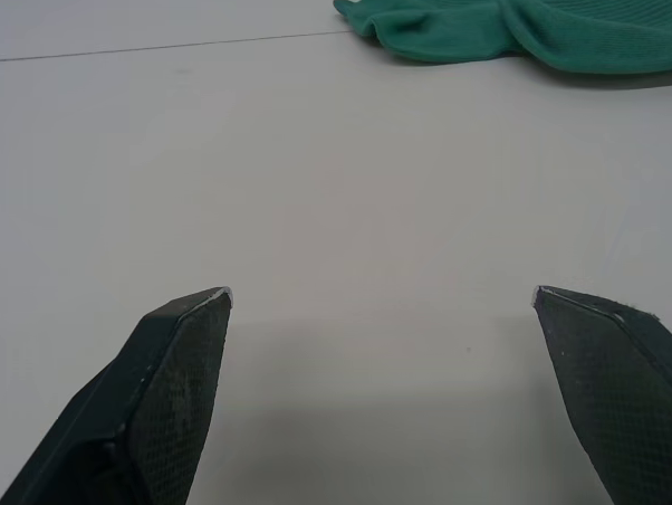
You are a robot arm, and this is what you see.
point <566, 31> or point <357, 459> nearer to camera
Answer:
point <357, 459>
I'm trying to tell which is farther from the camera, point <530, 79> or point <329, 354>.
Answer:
point <530, 79>
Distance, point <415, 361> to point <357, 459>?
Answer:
around 28 millimeters
